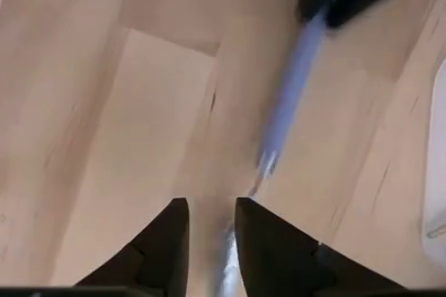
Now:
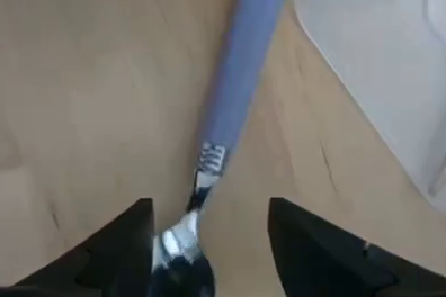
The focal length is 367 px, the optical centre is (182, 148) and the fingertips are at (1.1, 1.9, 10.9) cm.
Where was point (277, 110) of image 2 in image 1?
[378, 128]
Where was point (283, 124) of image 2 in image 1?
[376, 138]
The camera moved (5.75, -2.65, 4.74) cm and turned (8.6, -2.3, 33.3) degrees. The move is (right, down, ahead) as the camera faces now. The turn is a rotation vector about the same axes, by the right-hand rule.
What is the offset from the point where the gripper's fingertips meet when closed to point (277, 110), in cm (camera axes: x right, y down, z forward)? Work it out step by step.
Match in image 1: (378, 128)
Lens distortion: small
Without the rotation = (378, 128) rotated by (-8.6, 2.3, -33.3) degrees = (364, 71)
Shift in x = 364 − 277 = 87 px
Pixels from centre = 364 − 182 = 182 px
Depth = (focal length × move right − pixels from centre × move ahead) ÷ shift = (367 × 5.75 − 182 × 4.74) ÷ 87 = (2110.25 − 862.68) ÷ 87 = 1247.57 ÷ 87 = 14.3 cm
Right of the camera = (x − centre x) × depth ÷ focal length = (277 − 182) × 14.3 ÷ 367 = 3.7 cm
Down from the camera = (y − centre y) × depth ÷ focal length = (110 − 148) × 14.3 ÷ 367 = -1.5 cm
Offset = (right, down, depth) − fingertips = (3.7, -1.5, 14.3) − (1.1, 1.9, 10.9) = (2.6, -3.4, 3.4) cm
Between the fingers? no
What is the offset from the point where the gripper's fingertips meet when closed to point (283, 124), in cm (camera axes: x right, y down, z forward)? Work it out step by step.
Match in image 1: (376, 138)
Lens distortion: small
Without the rotation = (376, 138) rotated by (-8.6, 2.3, -33.3) degrees = (369, 80)
Shift in x = 369 − 283 = 86 px
Pixels from centre = 369 − 182 = 187 px
Depth = (focal length × move right − pixels from centre × move ahead) ÷ shift = (367 × 5.75 − 187 × 4.74) ÷ 86 = (2110.25 − 886.38) ÷ 86 = 1223.87 ÷ 86 = 14.2 cm
Right of the camera = (x − centre x) × depth ÷ focal length = (283 − 182) × 14.2 ÷ 367 = 3.9 cm
Down from the camera = (y − centre y) × depth ÷ focal length = (124 − 148) × 14.2 ÷ 367 = -0.9 cm
Offset = (right, down, depth) − fingertips = (3.9, -0.9, 14.2) − (1.1, 1.9, 10.9) = (2.8, -2.8, 3.3) cm
Between the fingers? no
